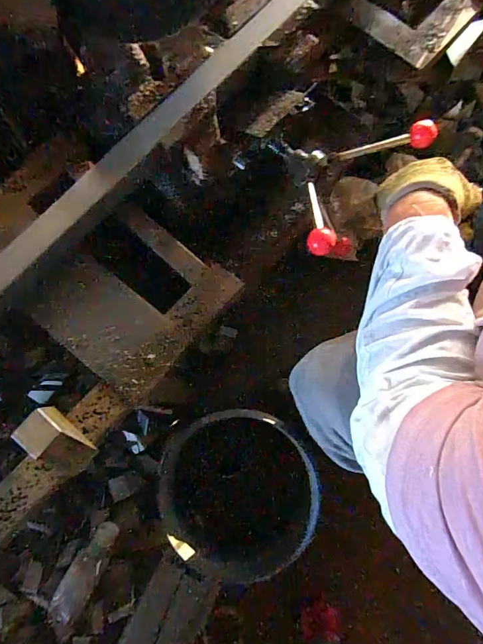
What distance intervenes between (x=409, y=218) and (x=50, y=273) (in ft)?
1.369

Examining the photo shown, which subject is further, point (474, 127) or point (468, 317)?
point (474, 127)

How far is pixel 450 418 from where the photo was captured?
0.234m

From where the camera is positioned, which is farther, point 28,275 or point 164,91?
point 164,91

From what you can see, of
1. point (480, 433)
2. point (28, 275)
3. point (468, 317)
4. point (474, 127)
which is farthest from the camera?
point (474, 127)

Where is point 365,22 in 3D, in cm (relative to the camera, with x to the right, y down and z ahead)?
(18.3, -44.3, 58.5)

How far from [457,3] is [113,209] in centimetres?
59.6

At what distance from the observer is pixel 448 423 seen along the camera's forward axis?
233 mm

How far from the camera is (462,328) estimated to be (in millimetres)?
347

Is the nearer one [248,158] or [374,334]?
[374,334]

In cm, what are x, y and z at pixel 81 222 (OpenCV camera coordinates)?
(-19.7, -12.3, 48.3)

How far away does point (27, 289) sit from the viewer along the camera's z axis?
0.472 m

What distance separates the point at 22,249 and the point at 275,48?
1.377 feet

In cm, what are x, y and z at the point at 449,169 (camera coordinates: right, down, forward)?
(23.4, -17.1, 44.4)

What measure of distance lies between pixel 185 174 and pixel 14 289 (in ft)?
0.846

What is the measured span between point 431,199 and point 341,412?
24.5 centimetres

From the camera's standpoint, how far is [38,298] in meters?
0.478

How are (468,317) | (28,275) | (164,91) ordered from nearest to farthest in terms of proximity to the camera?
(468,317), (28,275), (164,91)

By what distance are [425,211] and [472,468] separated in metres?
0.284

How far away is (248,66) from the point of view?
0.525 m

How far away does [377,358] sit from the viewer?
361mm

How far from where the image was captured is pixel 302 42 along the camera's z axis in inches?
21.10

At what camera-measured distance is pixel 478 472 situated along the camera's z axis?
19.5cm
